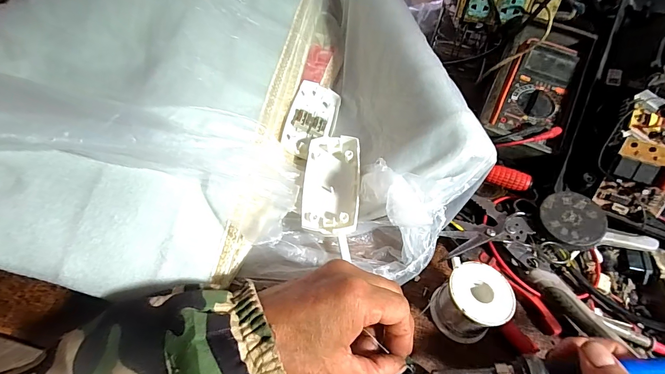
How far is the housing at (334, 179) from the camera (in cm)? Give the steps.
Edges: (333, 137), (328, 235)
True size ≈ 9.6 cm
Size in pixels = sqrt((333 - 328)^2 + (235 - 137)^2) = 98 px
Focal length ≈ 340 px
Depth = focal length * true size / size in pixels = 340 * 9.6 / 98 = 33.3 cm
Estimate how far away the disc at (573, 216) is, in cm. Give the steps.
Edges: (540, 219), (607, 219)
True size ≈ 6.6 cm
Size in pixels = 607 - 540 = 67 px
Depth = focal length * true size / size in pixels = 340 * 6.6 / 67 = 33.5 cm
